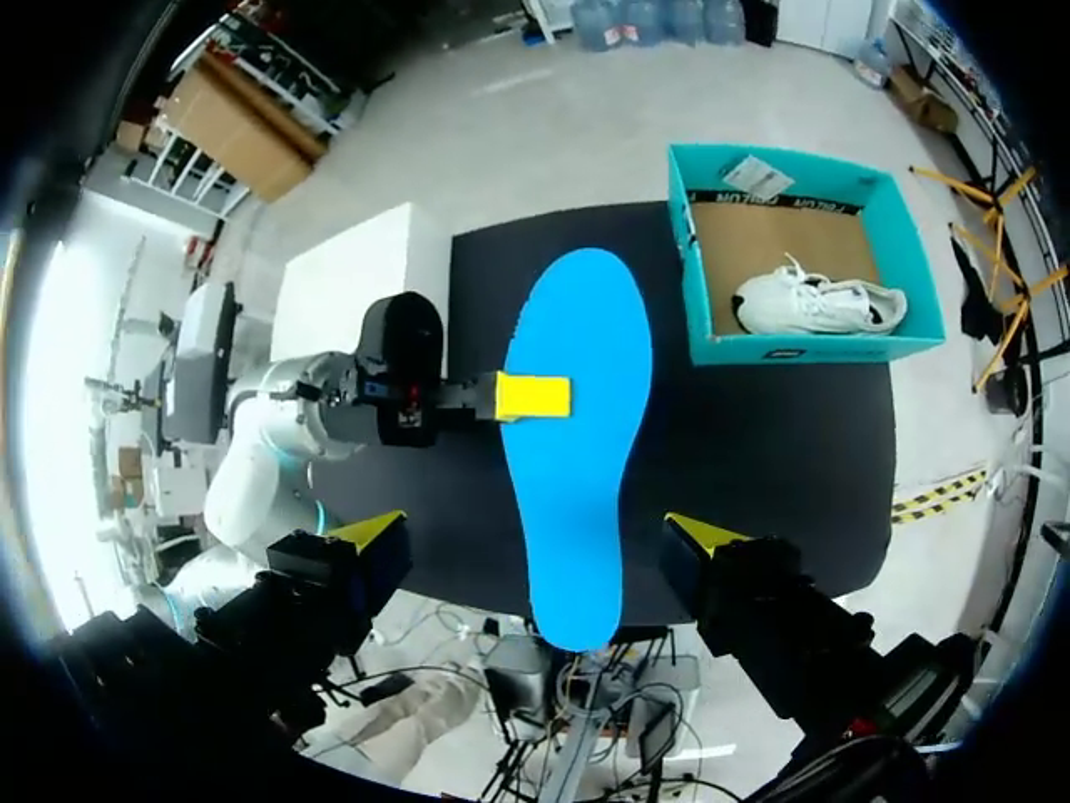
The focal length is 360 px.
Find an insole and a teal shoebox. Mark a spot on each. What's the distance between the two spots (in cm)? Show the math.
Insole: at (580, 327), depth ≈ 20.4 cm
Teal shoebox: at (741, 213), depth ≈ 46.8 cm
Gap in the image plane ≈ 41.4 cm
Depth gap = 46.8 - 20.4 = 26.4 cm
Distance = √(gap in the image plane² + depth gap²) = √(41.4² + 26.4²) = 49.1 cm
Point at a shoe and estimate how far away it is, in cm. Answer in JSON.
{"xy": [789, 300], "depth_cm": 38.0}
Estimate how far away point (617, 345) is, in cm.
19.5
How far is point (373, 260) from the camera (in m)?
0.516
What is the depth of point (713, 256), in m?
0.482
